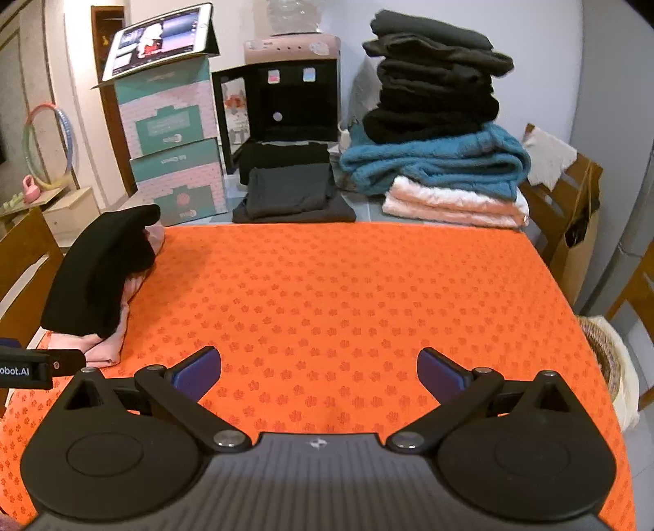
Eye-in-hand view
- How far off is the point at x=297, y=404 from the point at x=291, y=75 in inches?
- Around 34.0 inches.
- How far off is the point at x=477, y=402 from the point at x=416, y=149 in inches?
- Around 19.0 inches.
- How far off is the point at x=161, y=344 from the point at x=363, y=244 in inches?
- Around 12.6 inches.
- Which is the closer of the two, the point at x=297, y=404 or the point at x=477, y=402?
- The point at x=477, y=402.
